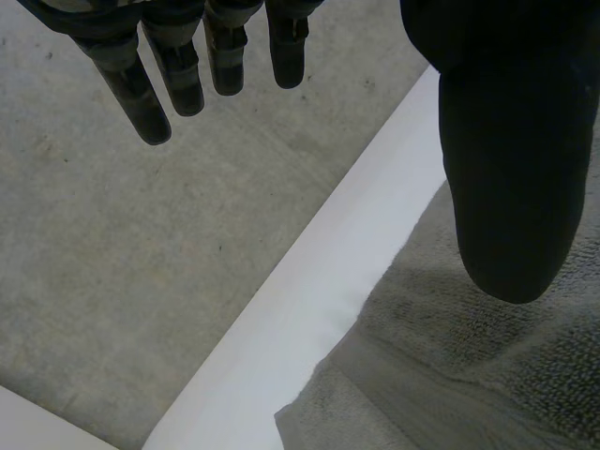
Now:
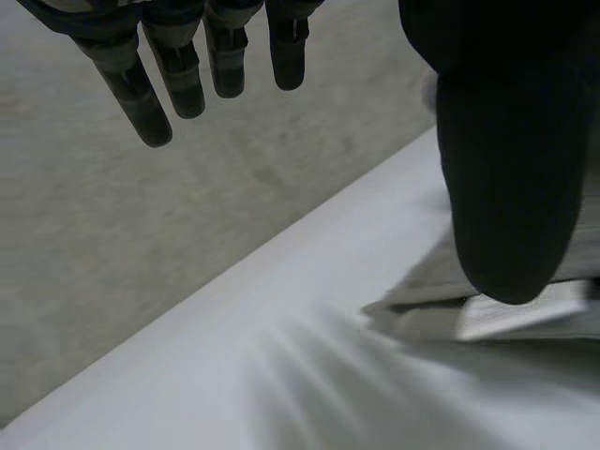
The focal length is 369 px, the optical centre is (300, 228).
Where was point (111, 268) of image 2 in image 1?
[186, 276]
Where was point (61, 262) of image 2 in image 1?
[140, 283]
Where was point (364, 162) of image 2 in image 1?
[391, 98]
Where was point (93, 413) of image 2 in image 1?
[225, 407]
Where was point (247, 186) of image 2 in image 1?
[285, 158]
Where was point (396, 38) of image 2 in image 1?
out of view
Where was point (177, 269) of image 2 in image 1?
[246, 259]
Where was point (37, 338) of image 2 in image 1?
[145, 358]
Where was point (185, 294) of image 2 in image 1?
[261, 280]
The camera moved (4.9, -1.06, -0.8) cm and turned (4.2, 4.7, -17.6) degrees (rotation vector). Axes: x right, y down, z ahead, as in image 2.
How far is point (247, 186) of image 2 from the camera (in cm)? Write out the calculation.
Same point in image 1: (285, 158)
Lens distortion: small
Corrected for the turn = (285, 158) rotated by (-4.2, -4.7, 17.6) degrees = (273, 179)
Parallax in x = 273 - 247 = 26 px
Pixels from centre = 273 - 300 = -27 px
Depth = (focal length * move right - pixels from centre * move ahead) / parallax = (369 * 4.9 - (-27) * (-0.8)) / 26 = (1808.1 - 21.6) / 26 = 1786.5 / 26 = 68.7 cm
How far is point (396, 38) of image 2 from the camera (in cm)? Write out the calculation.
Same point in image 1: out of view, so can't triangulate
Estimated depth ~ 77.3 cm
